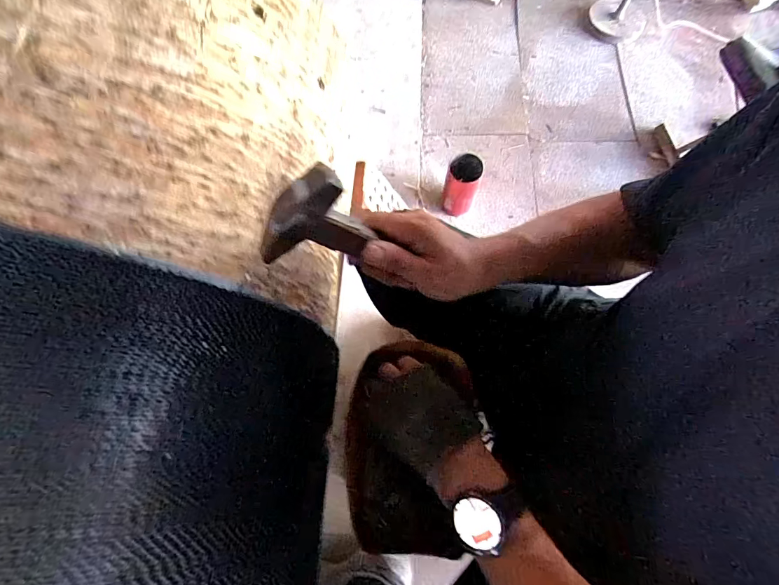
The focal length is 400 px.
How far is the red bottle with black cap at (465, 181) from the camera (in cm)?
96.6
